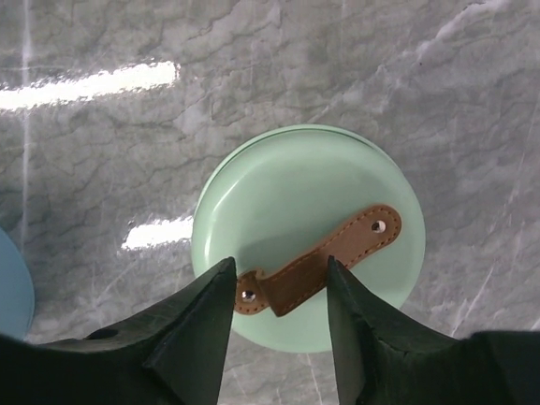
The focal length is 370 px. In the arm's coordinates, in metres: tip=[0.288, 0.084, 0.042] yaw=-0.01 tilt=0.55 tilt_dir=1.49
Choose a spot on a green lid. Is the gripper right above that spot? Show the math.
Green lid: at (295, 181)
Going straight down, the gripper lands at: (279, 268)
Gap right in the picture ≈ 0.007 m
Gap up in the picture ≈ 0.032 m
Picture right, in the arm's axes = (cos(yaw), sin(yaw)) = (cos(-0.01), sin(-0.01)) = (1.000, -0.010)
Picture up, in the arm's axes = (-sin(yaw), cos(yaw)) = (0.010, 1.000)
Move = gap right · picture right + gap up · picture up = 0.007 · (1.000, -0.010) + 0.032 · (0.010, 1.000) = (0.007, 0.032) m
Target = tip + move = (0.288, 0.084) + (0.007, 0.032) = (0.295, 0.116) m
Distance to move = √(0.007² + 0.032²) = 0.033 m
Lined up (within 0.02 m)? 0.033 ≥ 0.02, so no
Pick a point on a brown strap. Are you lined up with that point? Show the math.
Brown strap: at (375, 226)
Going straight down, the gripper lands at: (279, 268)
Gap right in the picture ≈ 0.042 m
Gap up in the picture ≈ 0.012 m
Picture right, in the arm's axes = (cos(yaw), sin(yaw)) = (cos(-0.01), sin(-0.01)) = (1.000, -0.010)
Picture up, in the arm's axes = (-sin(yaw), cos(yaw)) = (0.010, 1.000)
Move = gap right · picture right + gap up · picture up = 0.042 · (1.000, -0.010) + 0.012 · (0.010, 1.000) = (0.042, 0.012) m
Target = tip + move = (0.288, 0.084) + (0.042, 0.012) = (0.330, 0.096) m
Distance to move = √(0.042² + 0.012²) = 0.044 m
Lined up (within 0.02 m)? 0.044 ≥ 0.02, so no
